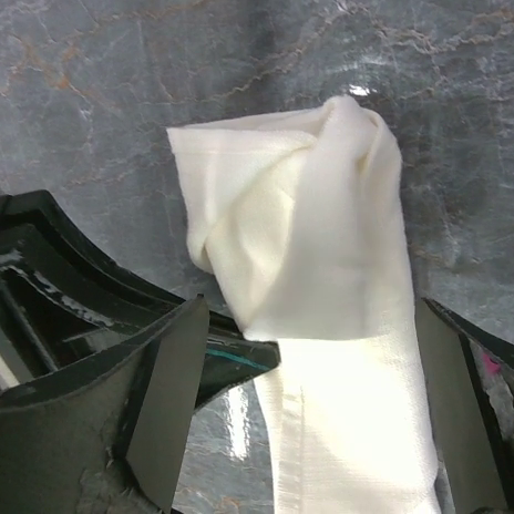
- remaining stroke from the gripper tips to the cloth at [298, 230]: 2.2 centimetres.
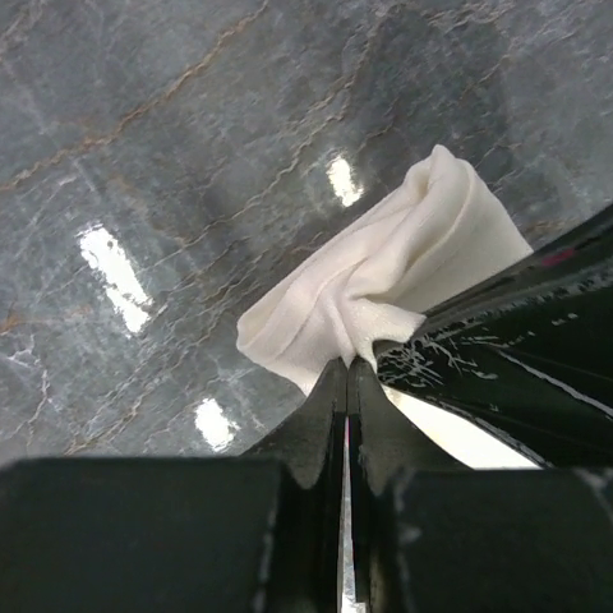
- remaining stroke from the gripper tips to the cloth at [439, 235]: 2.9 centimetres.
